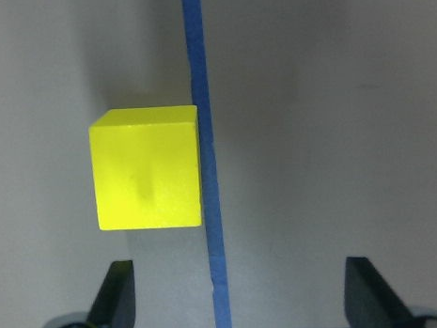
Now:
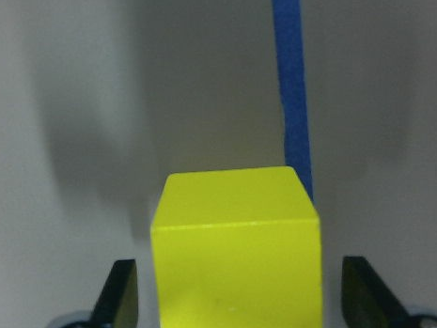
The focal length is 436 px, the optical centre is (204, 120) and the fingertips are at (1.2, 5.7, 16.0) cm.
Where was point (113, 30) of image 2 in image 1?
[71, 6]
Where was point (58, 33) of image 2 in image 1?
[33, 7]
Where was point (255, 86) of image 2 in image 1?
[170, 48]
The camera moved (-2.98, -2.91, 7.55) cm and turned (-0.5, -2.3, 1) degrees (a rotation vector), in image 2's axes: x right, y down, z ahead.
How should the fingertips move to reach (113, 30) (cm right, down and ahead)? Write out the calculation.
Match in image 1: (71, 6)
Lens distortion: small
With the camera's turn undone = (71, 6) rotated by (0.5, 2.3, -1) degrees = (88, 5)
Parallax in x = 88 - 113 = -25 px
Pixels from centre = 88 - 204 = -116 px
Depth = (focal length × move right - pixels from centre × move ahead) / parallax = (436 × (-2.98) - (-116) × 7.55) / (-25) = (-1299.28 - (-875.8)) / (-25) = -423.48 / (-25) = 16.9 cm
Right of the camera = (x - centre x) × depth / focal length = (113 - 204) × 16.9 / 436 = -3.5 cm
Down from the camera = (y - centre y) × depth / focal length = (30 - 120) × 16.9 / 436 = -3.5 cm
Offset = (right, down, depth) - fingertips = (-3.5, -3.5, 16.9) - (1.2, 5.7, 16.0) = (-4.7, -9.2, 0.9) cm
If I closed now, would that point be between the fingertips? no
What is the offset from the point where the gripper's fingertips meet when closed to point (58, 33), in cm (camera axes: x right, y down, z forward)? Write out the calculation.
Match in image 1: (33, 7)
Lens distortion: small
With the camera's turn undone = (33, 7) rotated by (0.5, 2.3, -1) degrees = (51, 7)
Parallax in y = 7 - 33 = -26 px
Pixels from centre = 7 - 120 = -113 px
Depth = (focal length × move down - pixels from centre × move ahead) / parallax = (436 × (-2.91) - (-113) × 7.55) / (-26) = (-1268.76 - (-853.15)) / (-26) = -415.61 / (-26) = 16.0 cm
Right of the camera = (x - centre x) × depth / focal length = (58 - 204) × 16.0 / 436 = -5.4 cm
Down from the camera = (y - centre y) × depth / focal length = (33 - 120) × 16.0 / 436 = -3.2 cm
Offset = (right, down, depth) - fingertips = (-5.4, -3.2, 16.0) - (1.2, 5.7, 16.0) = (-6.6, -8.9, 0.0) cm
If I closed now, would that point be between the fingertips? no
